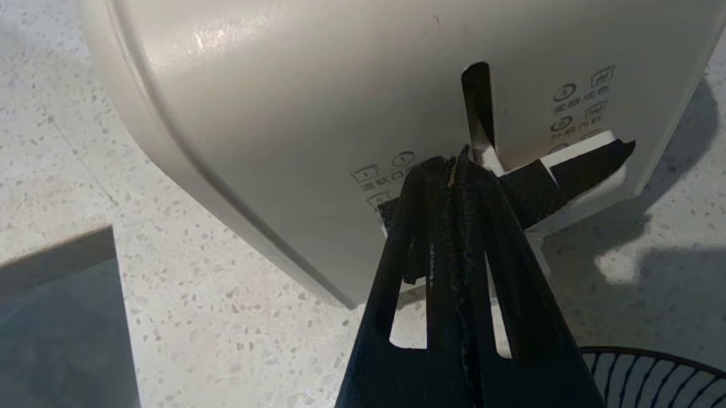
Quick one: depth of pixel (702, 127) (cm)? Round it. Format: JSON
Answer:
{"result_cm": 24}
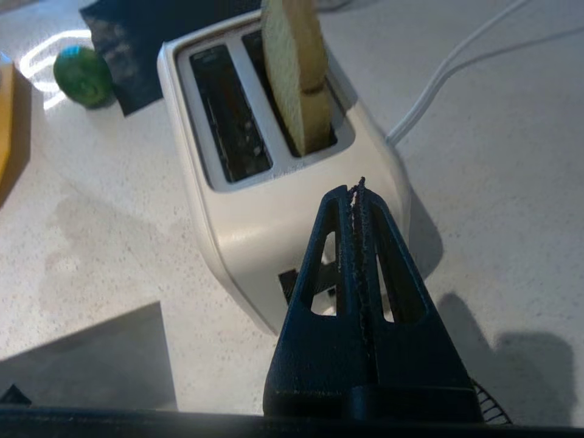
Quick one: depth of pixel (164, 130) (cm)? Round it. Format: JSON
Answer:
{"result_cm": 50}
